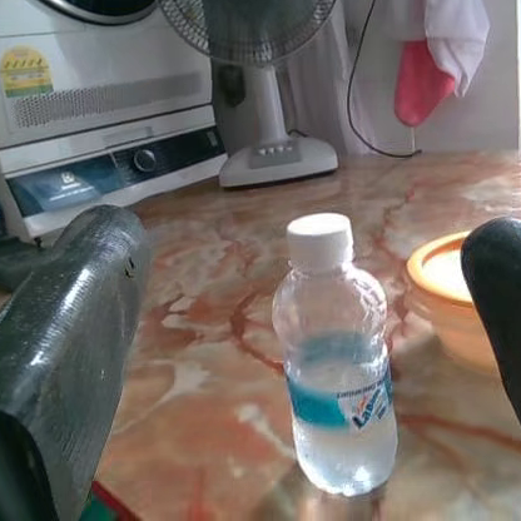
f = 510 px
The real width of the bottle is roughly 5 centimetres.
From one end to the other, the bottle is roughly 14 centimetres.
The white machine is at a depth of 100 centimetres.
Measured in 3D, the distance from the bottle to the white machine is 98 centimetres.
Of the fan and the bottle, the more distant from the viewpoint is the fan.
